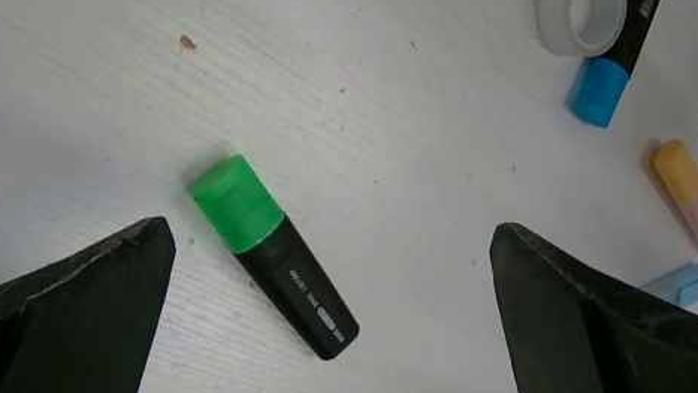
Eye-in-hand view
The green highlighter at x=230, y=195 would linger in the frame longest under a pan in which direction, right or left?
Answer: Left
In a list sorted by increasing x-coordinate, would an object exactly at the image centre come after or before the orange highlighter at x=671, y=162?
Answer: Before
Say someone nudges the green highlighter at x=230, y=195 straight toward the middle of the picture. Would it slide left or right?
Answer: Right
